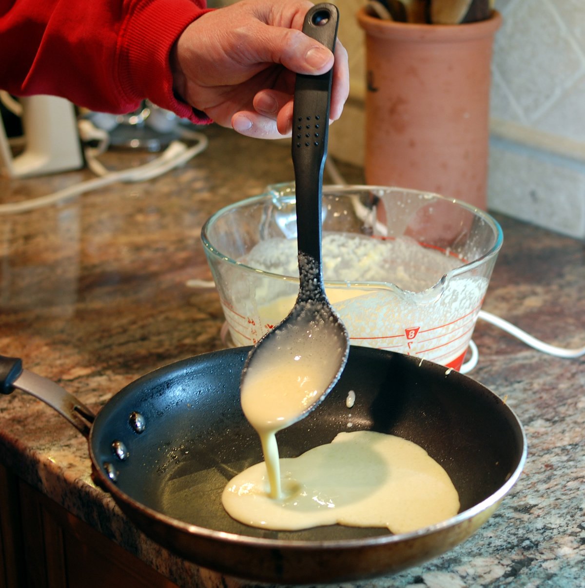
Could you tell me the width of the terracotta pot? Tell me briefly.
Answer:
It measures about 121 mm.
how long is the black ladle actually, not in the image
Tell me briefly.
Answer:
My estimate is 270 mm.
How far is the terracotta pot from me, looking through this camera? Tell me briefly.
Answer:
It's roughly 1113 mm from the lens.
